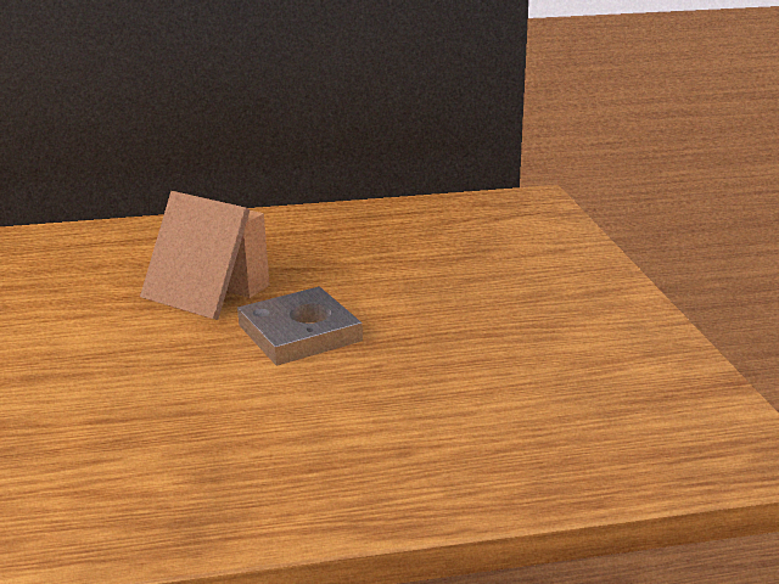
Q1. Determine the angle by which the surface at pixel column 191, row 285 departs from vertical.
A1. roughly 33°

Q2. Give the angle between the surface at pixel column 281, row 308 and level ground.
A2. roughly 0°

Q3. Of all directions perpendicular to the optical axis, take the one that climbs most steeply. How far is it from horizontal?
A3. roughly 63°

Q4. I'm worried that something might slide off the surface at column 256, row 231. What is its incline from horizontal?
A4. roughly 90°

